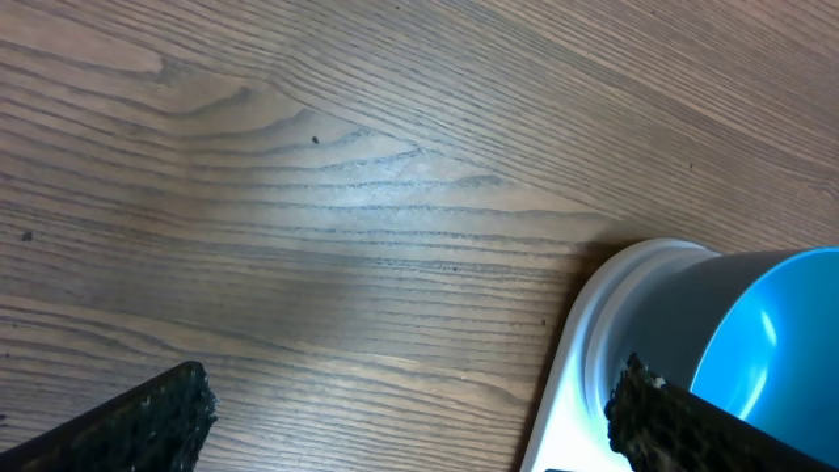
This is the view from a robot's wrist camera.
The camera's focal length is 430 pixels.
Distance from the claw tips to the blue scoop is estimated at 292 mm.
